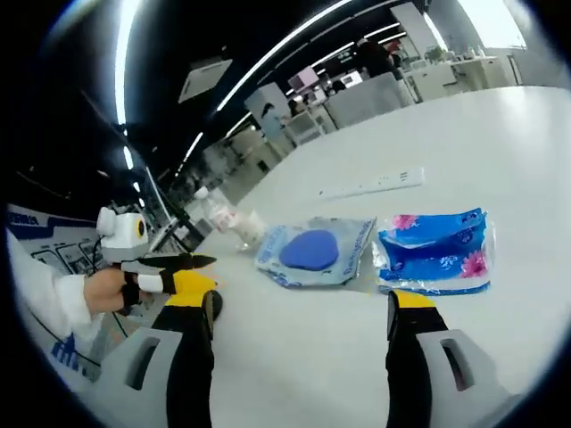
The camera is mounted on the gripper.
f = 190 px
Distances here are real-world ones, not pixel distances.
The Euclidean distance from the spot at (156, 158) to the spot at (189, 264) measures 5340 mm.
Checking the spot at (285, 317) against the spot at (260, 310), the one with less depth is the spot at (285, 317).
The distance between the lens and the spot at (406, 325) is 62 mm.
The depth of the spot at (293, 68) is 4193 mm.
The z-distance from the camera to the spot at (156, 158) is 3922 mm.
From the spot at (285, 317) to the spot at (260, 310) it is 55 mm.
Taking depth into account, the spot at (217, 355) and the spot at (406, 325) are 284 mm apart.
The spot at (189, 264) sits 256 mm from the camera.
